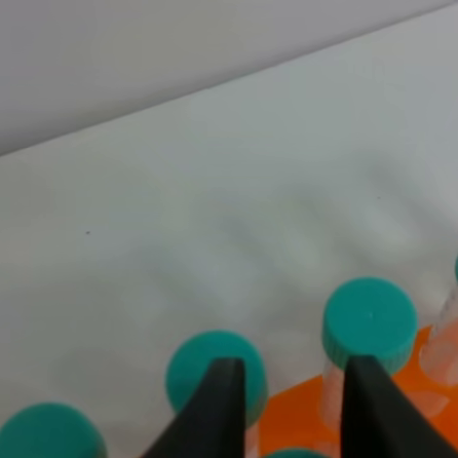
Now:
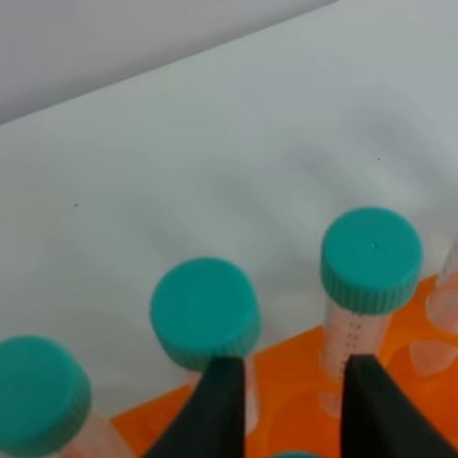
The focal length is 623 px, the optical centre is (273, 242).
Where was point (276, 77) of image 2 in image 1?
[278, 121]
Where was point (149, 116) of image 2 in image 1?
[155, 157]
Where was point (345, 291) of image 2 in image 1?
[345, 357]
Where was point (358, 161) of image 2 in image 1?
[356, 205]
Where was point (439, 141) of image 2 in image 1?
[433, 186]
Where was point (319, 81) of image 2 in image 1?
[319, 126]
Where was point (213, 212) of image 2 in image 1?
[216, 252]
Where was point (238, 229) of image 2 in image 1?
[240, 270]
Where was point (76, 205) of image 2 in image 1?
[84, 244]
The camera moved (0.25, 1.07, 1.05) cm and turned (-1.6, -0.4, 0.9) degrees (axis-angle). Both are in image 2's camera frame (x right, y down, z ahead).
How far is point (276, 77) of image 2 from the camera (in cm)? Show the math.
In image 1: (278, 121)
Lens distortion: small
With the camera's turn undone = (278, 121) rotated by (1.6, 0.4, -0.9) degrees = (280, 103)
Shift in y = 103 - 77 = 26 px
Pixels from centre = 103 - 242 = -139 px
Depth = (focal length * move down - pixels from centre * move ahead) / shift = (623 * 1.07 - (-139) * 1.05) / 26 = (666.61 - (-145.95)) / 26 = 812.56 / 26 = 31.3 cm
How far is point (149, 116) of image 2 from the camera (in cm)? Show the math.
In image 1: (155, 157)
Lens distortion: small
With the camera's turn undone = (155, 157) rotated by (1.6, 0.4, -0.9) degrees = (158, 141)
Shift in y = 141 - 116 = 25 px
Pixels from centre = 141 - 242 = -101 px
Depth = (focal length * move down - pixels from centre * move ahead) / shift = (623 * 1.07 - (-101) * 1.05) / 25 = (666.61 - (-106.05)) / 25 = 772.66 / 25 = 30.9 cm
